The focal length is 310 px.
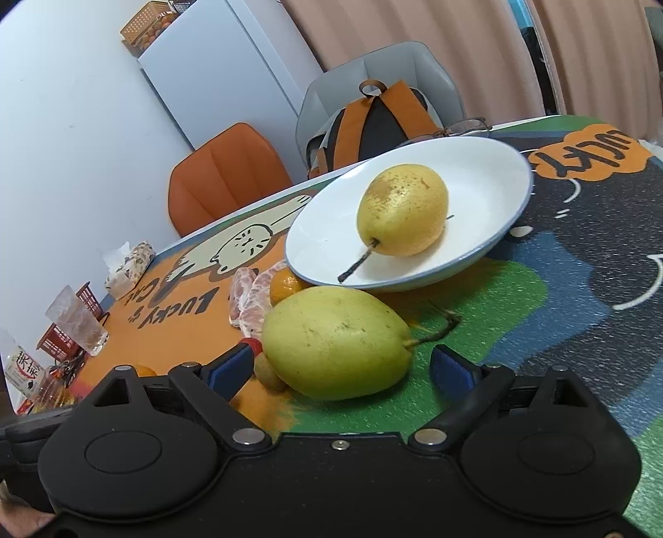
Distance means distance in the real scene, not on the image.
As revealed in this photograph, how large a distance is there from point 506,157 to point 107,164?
1145mm

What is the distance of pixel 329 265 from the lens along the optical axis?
0.799ft

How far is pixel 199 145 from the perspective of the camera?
43.50 inches

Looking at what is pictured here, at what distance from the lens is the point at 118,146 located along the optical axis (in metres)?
0.835

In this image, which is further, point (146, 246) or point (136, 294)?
point (146, 246)

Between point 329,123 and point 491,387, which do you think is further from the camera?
point 329,123

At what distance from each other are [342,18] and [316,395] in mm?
1510

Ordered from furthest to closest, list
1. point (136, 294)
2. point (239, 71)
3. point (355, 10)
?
1. point (355, 10)
2. point (239, 71)
3. point (136, 294)

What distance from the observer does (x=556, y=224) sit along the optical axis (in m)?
0.182

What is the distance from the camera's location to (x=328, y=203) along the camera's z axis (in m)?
0.301

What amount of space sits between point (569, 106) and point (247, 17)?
1.445 meters

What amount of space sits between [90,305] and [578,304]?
2.860 feet

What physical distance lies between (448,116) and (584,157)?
0.448 meters

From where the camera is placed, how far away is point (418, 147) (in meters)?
0.292

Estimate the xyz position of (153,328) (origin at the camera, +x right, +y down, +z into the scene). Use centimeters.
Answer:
(-26.0, 7.6, 36.8)

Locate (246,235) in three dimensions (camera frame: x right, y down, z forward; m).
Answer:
(-0.141, -0.057, 0.443)

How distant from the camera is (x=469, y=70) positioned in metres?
1.085

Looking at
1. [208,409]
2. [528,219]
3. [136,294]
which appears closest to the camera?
[208,409]

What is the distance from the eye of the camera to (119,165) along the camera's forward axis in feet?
2.750

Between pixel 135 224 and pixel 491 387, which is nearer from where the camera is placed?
pixel 491 387

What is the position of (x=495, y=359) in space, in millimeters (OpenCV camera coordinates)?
(80, 44, 141)

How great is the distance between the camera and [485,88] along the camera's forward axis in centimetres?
112.0

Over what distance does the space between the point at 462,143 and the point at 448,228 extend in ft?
0.324
